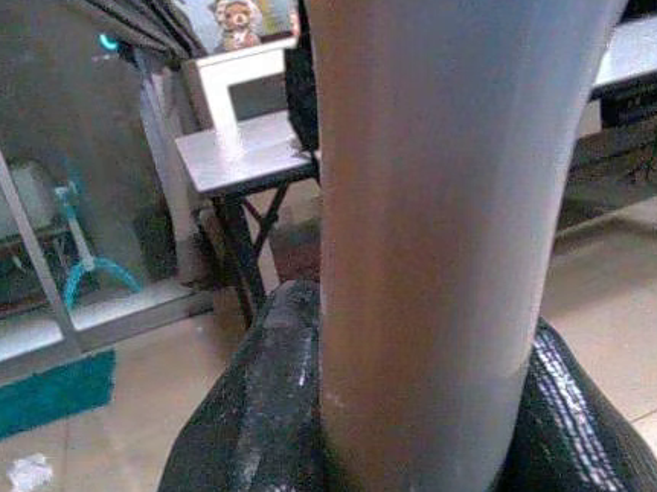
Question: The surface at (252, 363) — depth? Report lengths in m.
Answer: 0.068 meters

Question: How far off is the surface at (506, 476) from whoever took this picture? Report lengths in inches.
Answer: 2.5 inches

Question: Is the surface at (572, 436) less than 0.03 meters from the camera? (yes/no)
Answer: No

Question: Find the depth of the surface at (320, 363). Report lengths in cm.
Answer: 6.2 centimeters

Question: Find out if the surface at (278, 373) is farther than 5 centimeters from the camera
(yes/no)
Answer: Yes

